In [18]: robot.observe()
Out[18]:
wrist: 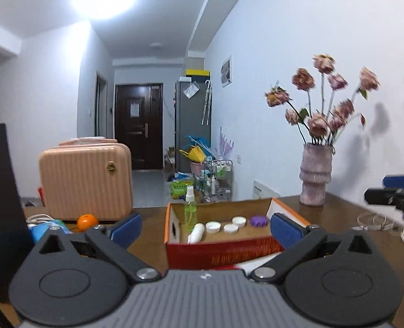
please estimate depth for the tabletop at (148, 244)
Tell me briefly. The depth of the tabletop at (148, 244) is 1.6 ft.
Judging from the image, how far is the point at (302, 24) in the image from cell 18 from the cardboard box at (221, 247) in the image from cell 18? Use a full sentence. The 3D distance between the point at (302, 24) in the image from cell 18 and the cardboard box at (221, 247) in the image from cell 18 comes to 4.2 ft.
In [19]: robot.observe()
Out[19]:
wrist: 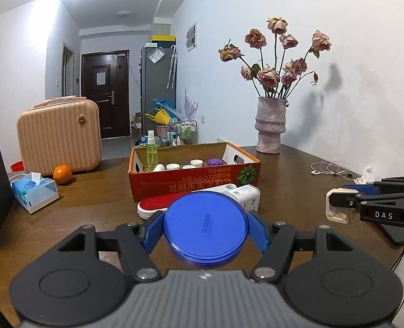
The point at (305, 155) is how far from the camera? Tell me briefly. The point at (305, 155) sits 2.7 ft from the camera.
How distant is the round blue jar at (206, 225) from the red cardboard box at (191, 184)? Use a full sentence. Measured point to point, the red cardboard box at (191, 184) and the round blue jar at (206, 225) are 1.1 ft apart.
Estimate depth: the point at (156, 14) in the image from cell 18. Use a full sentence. The distance between the lens and the point at (156, 14) in the image from cell 18 is 7.6 ft.
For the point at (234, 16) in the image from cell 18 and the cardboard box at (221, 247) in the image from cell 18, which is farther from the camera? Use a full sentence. Comparing the cardboard box at (221, 247) in the image from cell 18 and the point at (234, 16) in the image from cell 18, the more distant object is the point at (234, 16) in the image from cell 18.
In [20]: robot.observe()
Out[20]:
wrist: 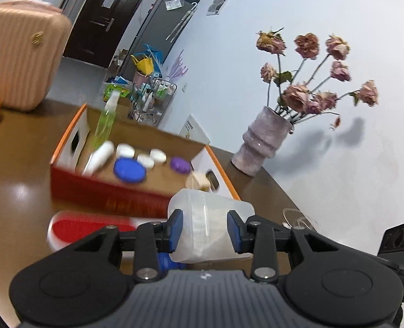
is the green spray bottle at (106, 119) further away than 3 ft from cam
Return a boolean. false
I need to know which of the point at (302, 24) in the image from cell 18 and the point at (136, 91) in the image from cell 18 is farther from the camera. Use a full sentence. For the point at (302, 24) in the image from cell 18 versus the point at (136, 91) in the image from cell 18, the deeper object is the point at (136, 91) in the image from cell 18.
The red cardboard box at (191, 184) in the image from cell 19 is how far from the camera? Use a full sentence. The red cardboard box at (191, 184) in the image from cell 19 is at a depth of 1.6 ft.
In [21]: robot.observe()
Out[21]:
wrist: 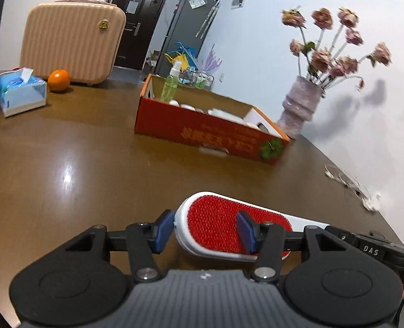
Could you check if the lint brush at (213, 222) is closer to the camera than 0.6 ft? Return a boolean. true
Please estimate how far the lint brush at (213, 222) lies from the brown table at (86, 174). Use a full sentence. The estimated distance from the brown table at (86, 174) to the lint brush at (213, 222) is 0.6 ft.
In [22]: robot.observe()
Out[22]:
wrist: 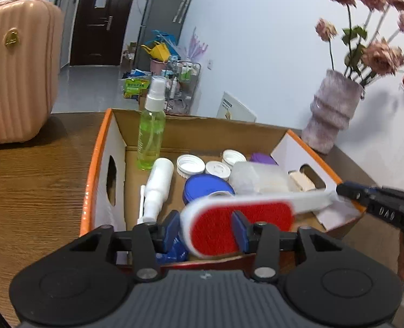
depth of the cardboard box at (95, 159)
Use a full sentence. Seen from the camera, the cardboard box at (95, 159) lies at a depth of 0.5 ft.
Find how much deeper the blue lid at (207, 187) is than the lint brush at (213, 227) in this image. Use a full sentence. From the viewpoint, the blue lid at (207, 187) is farther than the lint brush at (213, 227) by approximately 0.4 ft.
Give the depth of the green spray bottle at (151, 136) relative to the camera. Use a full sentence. As far as I can tell, the green spray bottle at (151, 136) is 0.8 ft from the camera.
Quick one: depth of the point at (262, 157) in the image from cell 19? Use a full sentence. From the lens, the point at (262, 157) in the image from cell 19 is about 2.6 ft away.
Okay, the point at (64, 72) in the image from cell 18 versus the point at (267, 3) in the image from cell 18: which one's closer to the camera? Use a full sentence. Measured from the camera, the closer of the point at (64, 72) in the image from cell 18 and the point at (267, 3) in the image from cell 18 is the point at (267, 3) in the image from cell 18.
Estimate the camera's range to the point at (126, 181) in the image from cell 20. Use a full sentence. The depth of the point at (126, 181) in the image from cell 20 is 1.2 ft.
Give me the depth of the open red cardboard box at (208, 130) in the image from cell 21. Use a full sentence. Along the camera's viewing axis, the open red cardboard box at (208, 130) in the image from cell 21 is 1.2 ft out.
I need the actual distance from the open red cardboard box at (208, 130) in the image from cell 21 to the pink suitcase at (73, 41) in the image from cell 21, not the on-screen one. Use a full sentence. The open red cardboard box at (208, 130) in the image from cell 21 and the pink suitcase at (73, 41) in the image from cell 21 sit about 1.4 ft from each other.
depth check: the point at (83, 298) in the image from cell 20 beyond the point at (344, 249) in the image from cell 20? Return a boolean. false
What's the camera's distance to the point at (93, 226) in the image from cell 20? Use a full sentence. The estimated depth of the point at (93, 226) in the image from cell 20 from the camera is 0.7 ft.
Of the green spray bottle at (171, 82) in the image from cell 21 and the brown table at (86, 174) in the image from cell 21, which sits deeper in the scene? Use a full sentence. Measured from the camera, the farther of the green spray bottle at (171, 82) in the image from cell 21 and the brown table at (86, 174) in the image from cell 21 is the green spray bottle.
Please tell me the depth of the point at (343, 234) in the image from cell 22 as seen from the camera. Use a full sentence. The estimated depth of the point at (343, 234) in the image from cell 22 from the camera is 0.7 ft.
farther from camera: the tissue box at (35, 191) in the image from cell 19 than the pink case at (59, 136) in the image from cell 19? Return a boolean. false
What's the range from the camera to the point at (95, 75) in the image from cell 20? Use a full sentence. The point at (95, 75) in the image from cell 20 sits 10.4 ft from the camera.
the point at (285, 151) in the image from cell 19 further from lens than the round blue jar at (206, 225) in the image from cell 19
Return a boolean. true
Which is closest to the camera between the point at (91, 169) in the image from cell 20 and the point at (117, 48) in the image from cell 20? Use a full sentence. Between the point at (117, 48) in the image from cell 20 and the point at (91, 169) in the image from cell 20, the nearer to the camera turns out to be the point at (91, 169) in the image from cell 20.
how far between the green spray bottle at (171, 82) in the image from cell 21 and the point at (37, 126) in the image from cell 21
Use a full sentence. Measured point to point, the green spray bottle at (171, 82) in the image from cell 21 and the point at (37, 126) in the image from cell 21 are 1.1 ft apart.
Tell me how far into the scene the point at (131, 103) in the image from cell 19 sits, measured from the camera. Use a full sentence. The depth at the point at (131, 103) in the image from cell 19 is 14.9 ft.
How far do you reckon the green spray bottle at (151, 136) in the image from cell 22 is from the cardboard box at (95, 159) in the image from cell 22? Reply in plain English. Straight-line distance, the green spray bottle at (151, 136) in the image from cell 22 to the cardboard box at (95, 159) in the image from cell 22: 0.3 ft.
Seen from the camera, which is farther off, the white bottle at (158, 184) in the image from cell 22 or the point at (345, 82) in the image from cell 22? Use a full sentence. Between the white bottle at (158, 184) in the image from cell 22 and the point at (345, 82) in the image from cell 22, the greater distance from the camera belongs to the point at (345, 82) in the image from cell 22.
